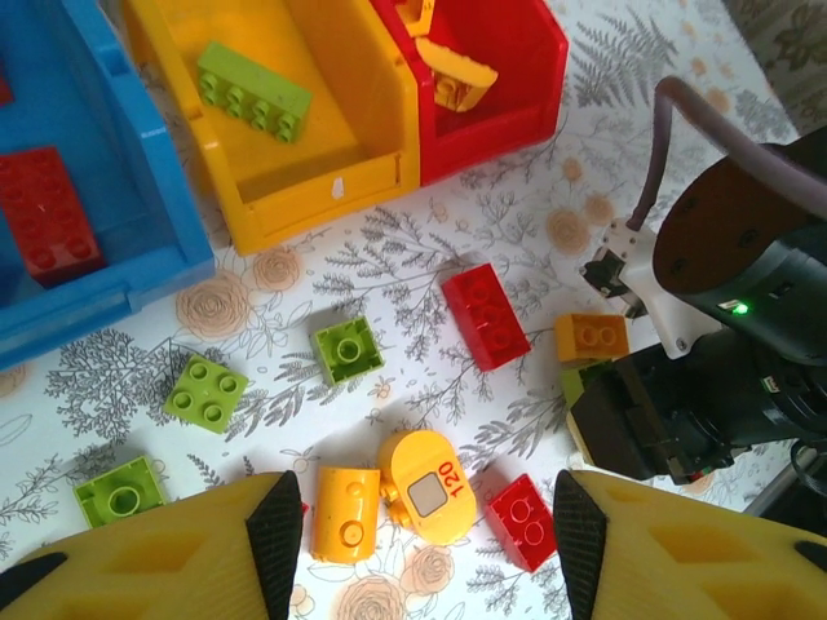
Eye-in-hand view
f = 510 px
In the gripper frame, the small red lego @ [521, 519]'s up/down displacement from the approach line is 169 millimeters down.
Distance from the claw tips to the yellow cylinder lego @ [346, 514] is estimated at 182 millimeters.
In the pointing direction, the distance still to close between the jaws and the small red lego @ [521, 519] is 144 millimeters.
